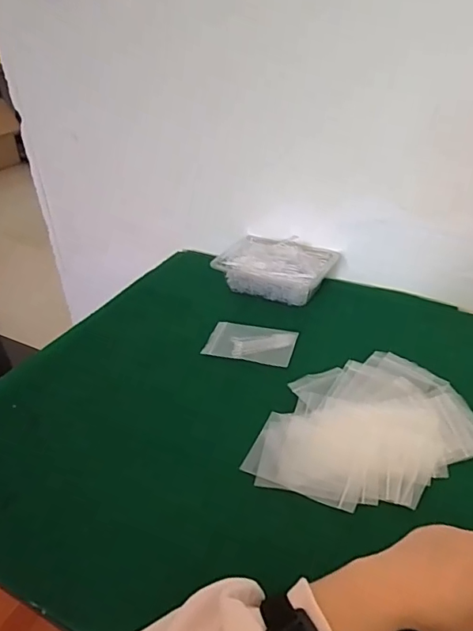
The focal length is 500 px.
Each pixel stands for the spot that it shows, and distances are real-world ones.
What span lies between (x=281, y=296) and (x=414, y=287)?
0.206 meters

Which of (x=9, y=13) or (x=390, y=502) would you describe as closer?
(x=390, y=502)

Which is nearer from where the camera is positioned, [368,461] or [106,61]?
[368,461]

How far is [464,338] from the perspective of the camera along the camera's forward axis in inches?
26.96

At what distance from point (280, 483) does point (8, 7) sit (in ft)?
2.868

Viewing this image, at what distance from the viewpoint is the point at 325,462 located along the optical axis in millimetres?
513

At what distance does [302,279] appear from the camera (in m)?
0.744

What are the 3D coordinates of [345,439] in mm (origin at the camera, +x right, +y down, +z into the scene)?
(115, 131, 533)

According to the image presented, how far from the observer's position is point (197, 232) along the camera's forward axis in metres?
1.015

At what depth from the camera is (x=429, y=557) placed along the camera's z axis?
1.204 ft

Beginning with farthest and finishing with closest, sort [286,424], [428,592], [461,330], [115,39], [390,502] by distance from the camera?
[115,39], [461,330], [286,424], [390,502], [428,592]

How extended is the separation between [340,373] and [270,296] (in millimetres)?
197

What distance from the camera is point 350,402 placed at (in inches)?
22.86

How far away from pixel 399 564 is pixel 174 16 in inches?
31.53

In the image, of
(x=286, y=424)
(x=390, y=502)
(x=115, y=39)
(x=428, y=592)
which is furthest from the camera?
(x=115, y=39)

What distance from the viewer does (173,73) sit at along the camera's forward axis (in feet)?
2.733

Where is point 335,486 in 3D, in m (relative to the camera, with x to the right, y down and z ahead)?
(0.097, 0.168, 0.492)

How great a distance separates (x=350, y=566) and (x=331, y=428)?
0.192 meters

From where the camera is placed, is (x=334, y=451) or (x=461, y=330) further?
(x=461, y=330)

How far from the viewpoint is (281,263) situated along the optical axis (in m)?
0.770

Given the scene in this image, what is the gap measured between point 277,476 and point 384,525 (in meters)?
0.110

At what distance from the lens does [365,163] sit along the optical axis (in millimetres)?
763

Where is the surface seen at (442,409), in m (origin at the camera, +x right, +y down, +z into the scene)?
(0.227, 0.103, 0.554)
